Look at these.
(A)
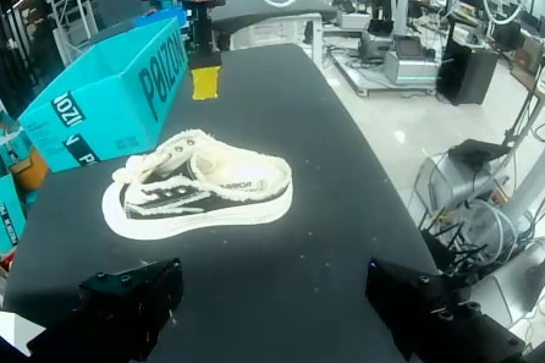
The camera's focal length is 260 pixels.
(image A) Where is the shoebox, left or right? Left.
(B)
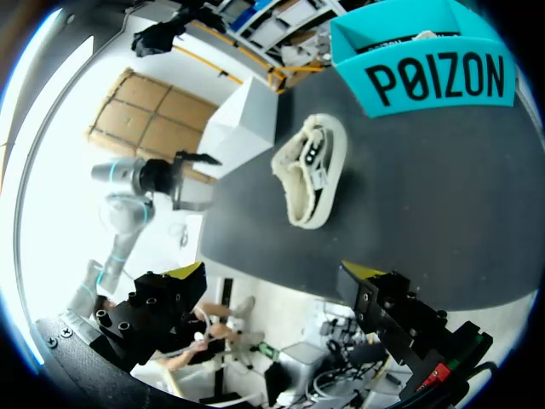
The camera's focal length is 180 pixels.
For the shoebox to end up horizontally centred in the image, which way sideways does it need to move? Left.
